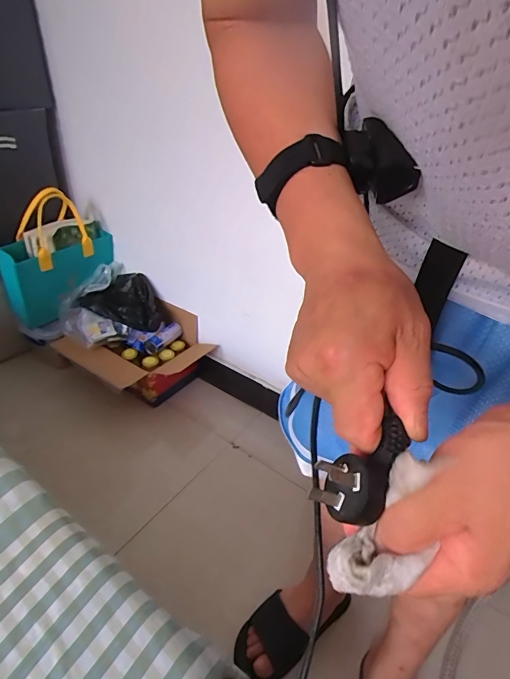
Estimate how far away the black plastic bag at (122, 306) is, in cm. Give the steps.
Endpoints: (78, 298), (159, 329)
Physical size ≈ 29.9 cm
Size in the image = √((159 − 78)² + (329 − 298)²) = 87 px
Focal length ≈ 410 px
Depth = focal length × physical size ÷ size in the image = 410 × 29.9 ÷ 87 = 140.9 cm
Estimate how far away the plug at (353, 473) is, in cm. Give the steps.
Endpoints: (315, 502), (403, 425)
Physical size ≈ 6.6 cm
Size in the image = √((403 − 315)² + (502 − 425)²) = 117 px
Depth = focal length × physical size ÷ size in the image = 410 × 6.6 ÷ 117 = 23.1 cm
